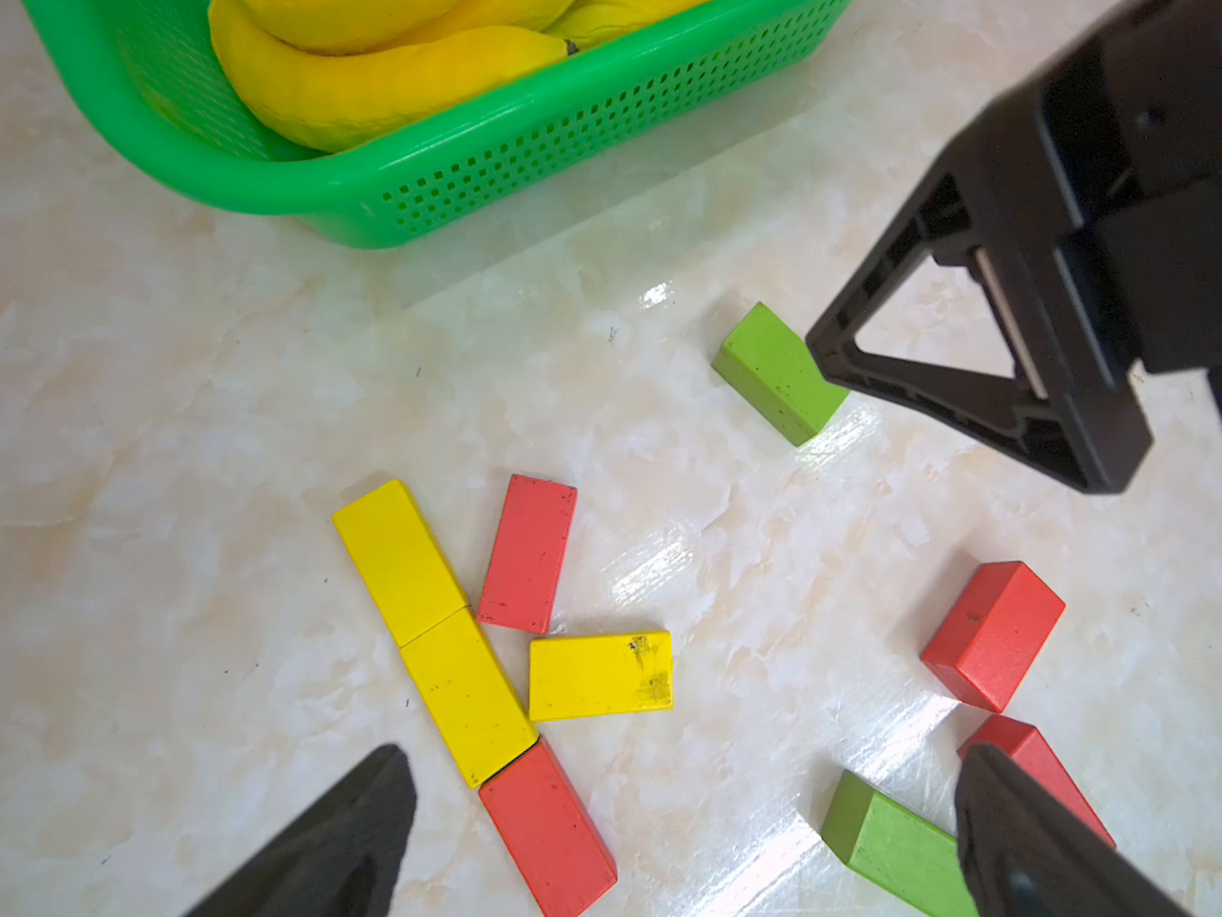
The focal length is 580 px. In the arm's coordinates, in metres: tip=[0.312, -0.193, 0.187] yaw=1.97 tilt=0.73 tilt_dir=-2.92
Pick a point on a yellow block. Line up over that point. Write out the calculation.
Yellow block: at (589, 675)
Where the gripper would land: (631, 667)
Error right in the picture ≈ -0.019 m
Error up in the picture ≈ -0.003 m
Picture right, in the arm's axes = (cos(yaw), sin(yaw)) = (cos(1.97), sin(1.97)) = (-0.389, 0.921)
Picture up, in the arm's axes = (-sin(yaw), cos(yaw)) = (-0.921, -0.389)
Move = error right · picture right + error up · picture up = -0.019 · (-0.389, 0.921) + (-0.003) · (-0.921, -0.389) = (0.010, -0.016) m
New position = tip + move = (0.312, -0.193) + (0.010, -0.016) = (0.322, -0.209) m
Length of the move = √(0.010² + (-0.016)²) = 0.019 m
Lined up already (within 0.02 m)? 0.019 < 0.02, so yes
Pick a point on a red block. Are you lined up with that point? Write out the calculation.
Red block: at (559, 853)
Where the gripper would land: (631, 667)
Error right in the picture ≈ -0.028 m
Error up in the picture ≈ -0.065 m
Picture right, in the arm's axes = (cos(yaw), sin(yaw)) = (cos(1.97), sin(1.97)) = (-0.389, 0.921)
Picture up, in the arm's axes = (-sin(yaw), cos(yaw)) = (-0.921, -0.389)
Move = error right · picture right + error up · picture up = -0.028 · (-0.389, 0.921) + (-0.065) · (-0.921, -0.389) = (0.071, -0.001) m
New position = tip + move = (0.312, -0.193) + (0.071, -0.001) = (0.383, -0.194) m
Length of the move = √(0.071² + (-0.001)²) = 0.071 m
Lined up (within 0.02 m)? 0.071 ≥ 0.02, so no
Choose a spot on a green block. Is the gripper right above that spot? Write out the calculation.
Green block: at (766, 363)
Where the gripper would land: (631, 667)
Error right in the picture ≈ 0.059 m
Error up in the picture ≈ 0.127 m
Picture right, in the arm's axes = (cos(yaw), sin(yaw)) = (cos(1.97), sin(1.97)) = (-0.389, 0.921)
Picture up, in the arm's axes = (-sin(yaw), cos(yaw)) = (-0.921, -0.389)
Move = error right · picture right + error up · picture up = 0.059 · (-0.389, 0.921) + 0.127 · (-0.921, -0.389) = (-0.140, 0.005) m
New position = tip + move = (0.312, -0.193) + (-0.140, 0.005) = (0.172, -0.188) m
Length of the move = √((-0.140)² + 0.005²) = 0.140 m
Lined up (within 0.02 m)? 0.140 ≥ 0.02, so no
